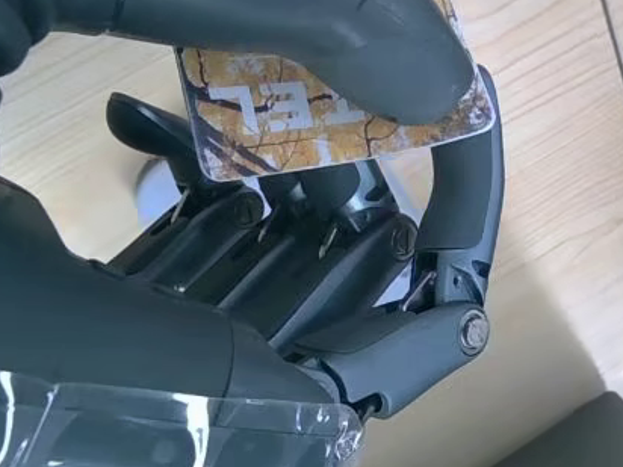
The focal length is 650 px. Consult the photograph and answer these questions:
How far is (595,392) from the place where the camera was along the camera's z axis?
0.30m

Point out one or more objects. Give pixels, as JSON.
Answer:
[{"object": "card", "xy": [327, 108]}]

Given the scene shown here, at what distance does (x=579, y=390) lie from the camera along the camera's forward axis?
0.30 meters

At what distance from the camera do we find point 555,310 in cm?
26.5

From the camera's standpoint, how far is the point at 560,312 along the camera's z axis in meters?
0.27

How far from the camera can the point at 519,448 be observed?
306mm
